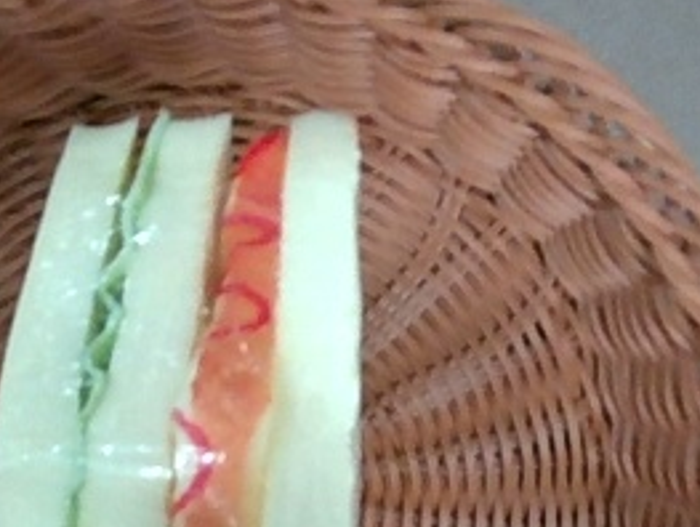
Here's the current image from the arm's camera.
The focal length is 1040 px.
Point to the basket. (557, 371)
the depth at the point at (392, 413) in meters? 0.28 m
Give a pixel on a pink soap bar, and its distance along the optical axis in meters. pink soap bar not found
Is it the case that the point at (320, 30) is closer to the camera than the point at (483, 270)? yes
